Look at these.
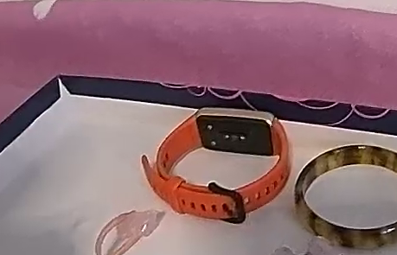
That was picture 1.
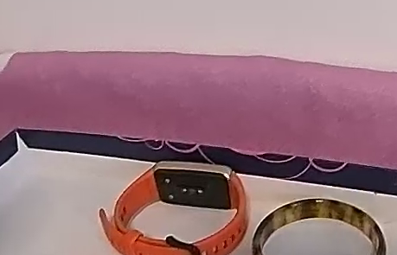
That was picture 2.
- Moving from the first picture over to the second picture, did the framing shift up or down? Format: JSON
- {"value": "up"}
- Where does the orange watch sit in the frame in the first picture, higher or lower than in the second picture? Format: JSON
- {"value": "higher"}
